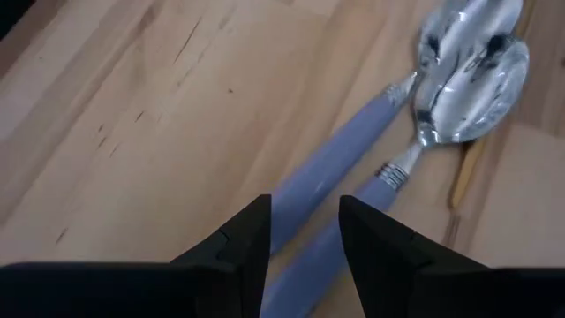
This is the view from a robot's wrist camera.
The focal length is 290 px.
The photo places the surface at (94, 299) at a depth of 35 mm.
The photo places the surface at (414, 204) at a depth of 119 mm.
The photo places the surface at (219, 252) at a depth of 63 mm.
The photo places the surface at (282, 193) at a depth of 115 mm.
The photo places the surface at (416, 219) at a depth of 117 mm.
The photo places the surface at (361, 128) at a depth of 122 mm.
